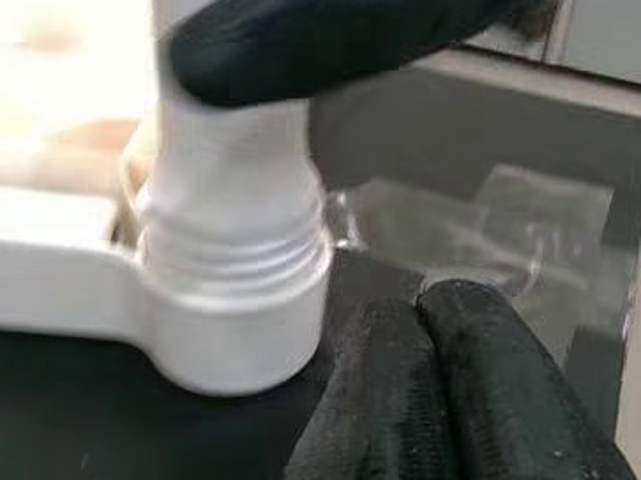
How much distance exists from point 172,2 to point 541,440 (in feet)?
0.520

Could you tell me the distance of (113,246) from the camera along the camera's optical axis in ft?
0.829

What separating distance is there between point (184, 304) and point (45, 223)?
0.056 metres

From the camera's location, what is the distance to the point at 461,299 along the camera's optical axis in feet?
0.275

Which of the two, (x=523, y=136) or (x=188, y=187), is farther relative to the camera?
(x=523, y=136)

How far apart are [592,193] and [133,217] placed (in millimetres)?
255

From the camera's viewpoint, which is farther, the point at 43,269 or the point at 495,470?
the point at 43,269

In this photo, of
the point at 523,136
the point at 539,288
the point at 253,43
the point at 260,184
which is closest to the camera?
the point at 253,43

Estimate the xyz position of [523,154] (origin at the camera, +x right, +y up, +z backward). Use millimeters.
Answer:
(123, 52, -429)

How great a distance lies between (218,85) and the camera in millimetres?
112

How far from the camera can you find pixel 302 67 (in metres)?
0.116

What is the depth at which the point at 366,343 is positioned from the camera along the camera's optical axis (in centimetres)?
7.9

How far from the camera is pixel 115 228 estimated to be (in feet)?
0.841

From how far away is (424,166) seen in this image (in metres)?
0.417

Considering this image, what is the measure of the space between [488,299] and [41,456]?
19.0 centimetres

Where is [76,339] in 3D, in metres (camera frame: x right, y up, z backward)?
(-0.090, -0.037, -0.275)

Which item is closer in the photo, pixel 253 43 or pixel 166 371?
pixel 253 43

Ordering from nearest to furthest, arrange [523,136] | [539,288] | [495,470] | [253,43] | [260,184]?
[495,470], [253,43], [260,184], [539,288], [523,136]

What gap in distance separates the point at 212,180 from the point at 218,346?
5.8 cm

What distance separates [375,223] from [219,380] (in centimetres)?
14.4

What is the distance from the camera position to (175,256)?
0.739 feet

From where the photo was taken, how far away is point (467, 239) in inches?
13.87

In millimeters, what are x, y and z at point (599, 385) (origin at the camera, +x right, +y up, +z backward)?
(106, -56, -266)
